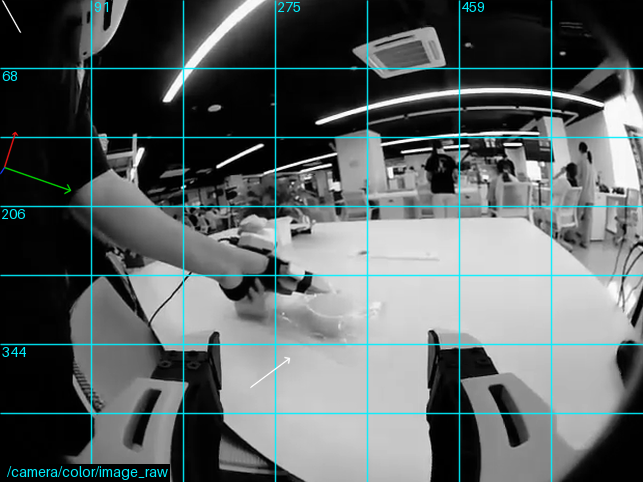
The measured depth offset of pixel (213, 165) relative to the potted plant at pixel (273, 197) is 4481 millimeters.
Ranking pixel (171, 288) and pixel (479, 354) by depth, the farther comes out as pixel (171, 288).
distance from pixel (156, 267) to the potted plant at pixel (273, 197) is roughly 797 millimeters
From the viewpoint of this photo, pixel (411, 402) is 169 millimeters away.
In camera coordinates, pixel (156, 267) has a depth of 968 millimeters.
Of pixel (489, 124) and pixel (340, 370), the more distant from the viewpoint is pixel (489, 124).
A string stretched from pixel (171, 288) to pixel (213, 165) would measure 5863 millimeters.
